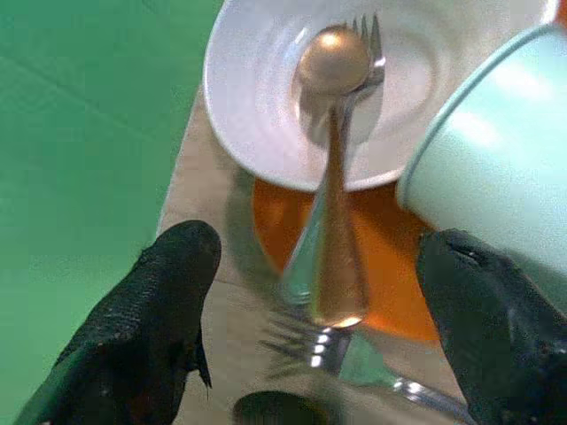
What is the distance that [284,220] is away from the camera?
0.728 feet

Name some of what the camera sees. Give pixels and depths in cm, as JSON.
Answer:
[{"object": "fork", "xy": [370, 40], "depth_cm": 20.4}]

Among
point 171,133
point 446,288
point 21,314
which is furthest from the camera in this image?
point 171,133

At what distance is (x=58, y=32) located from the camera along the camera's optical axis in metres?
0.199

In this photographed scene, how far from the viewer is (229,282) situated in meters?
0.240

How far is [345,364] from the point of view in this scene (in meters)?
0.184

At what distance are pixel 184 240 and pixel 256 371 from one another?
154 millimetres

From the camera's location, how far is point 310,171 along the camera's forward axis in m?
0.187

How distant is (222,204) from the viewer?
26.2 cm

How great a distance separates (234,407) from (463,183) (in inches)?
7.23

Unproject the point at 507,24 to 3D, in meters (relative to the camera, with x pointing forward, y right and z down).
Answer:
(0.150, 0.092, -0.080)

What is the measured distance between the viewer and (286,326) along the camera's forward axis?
0.681 ft

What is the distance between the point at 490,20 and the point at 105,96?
8.55 inches

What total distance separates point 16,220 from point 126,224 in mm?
67

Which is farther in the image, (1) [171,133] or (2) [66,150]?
(1) [171,133]

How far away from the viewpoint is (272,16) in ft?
0.675

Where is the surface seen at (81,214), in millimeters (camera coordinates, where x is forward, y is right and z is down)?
(226, -130, 0)

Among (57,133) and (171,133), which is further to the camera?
(171,133)
